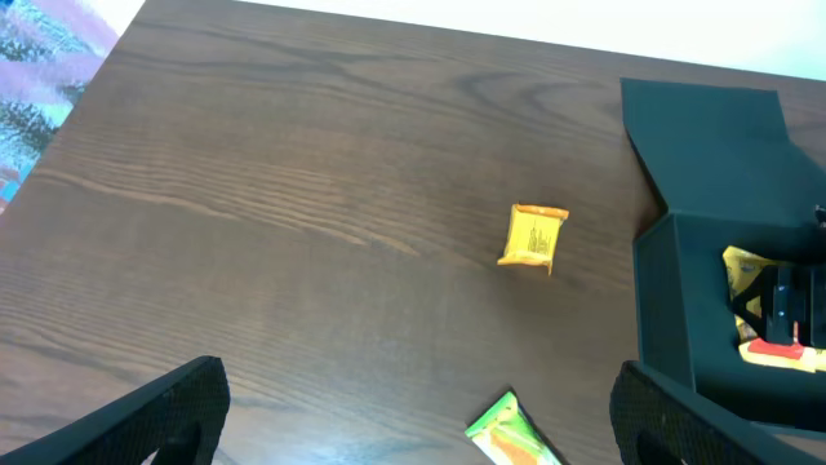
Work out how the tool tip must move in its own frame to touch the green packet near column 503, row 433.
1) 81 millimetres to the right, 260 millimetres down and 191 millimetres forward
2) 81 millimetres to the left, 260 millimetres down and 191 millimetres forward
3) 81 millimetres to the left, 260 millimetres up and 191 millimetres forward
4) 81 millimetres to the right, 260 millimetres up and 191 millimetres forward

1) 81 millimetres to the right, 260 millimetres down and 191 millimetres forward

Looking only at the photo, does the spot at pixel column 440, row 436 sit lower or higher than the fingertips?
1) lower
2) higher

1) lower

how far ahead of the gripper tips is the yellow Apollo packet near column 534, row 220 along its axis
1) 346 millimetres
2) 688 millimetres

1) 346 millimetres

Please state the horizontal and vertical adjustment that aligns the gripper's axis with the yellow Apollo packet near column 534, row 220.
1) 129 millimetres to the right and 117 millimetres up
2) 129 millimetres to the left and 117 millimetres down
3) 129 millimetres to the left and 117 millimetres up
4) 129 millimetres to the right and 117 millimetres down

4) 129 millimetres to the right and 117 millimetres down

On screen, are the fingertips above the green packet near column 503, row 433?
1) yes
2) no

1) yes

